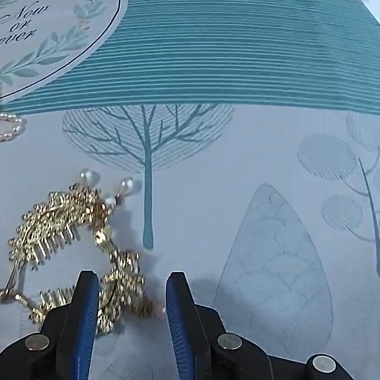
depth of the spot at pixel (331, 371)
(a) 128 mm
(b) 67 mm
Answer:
b
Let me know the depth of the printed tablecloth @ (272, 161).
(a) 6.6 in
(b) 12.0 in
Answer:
a
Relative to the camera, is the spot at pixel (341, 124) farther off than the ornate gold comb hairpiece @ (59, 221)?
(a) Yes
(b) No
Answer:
a
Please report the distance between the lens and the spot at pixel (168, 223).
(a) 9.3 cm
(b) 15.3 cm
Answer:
b
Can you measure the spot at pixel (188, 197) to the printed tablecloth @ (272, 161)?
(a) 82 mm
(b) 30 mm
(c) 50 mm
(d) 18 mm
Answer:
c
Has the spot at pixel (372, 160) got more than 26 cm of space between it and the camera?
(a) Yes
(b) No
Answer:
b
